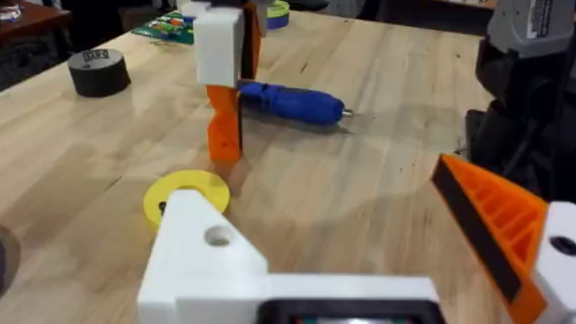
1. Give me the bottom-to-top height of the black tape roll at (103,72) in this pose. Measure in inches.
approximately 1.9 in
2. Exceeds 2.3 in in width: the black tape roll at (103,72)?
yes
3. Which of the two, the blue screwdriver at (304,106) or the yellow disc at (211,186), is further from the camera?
the blue screwdriver
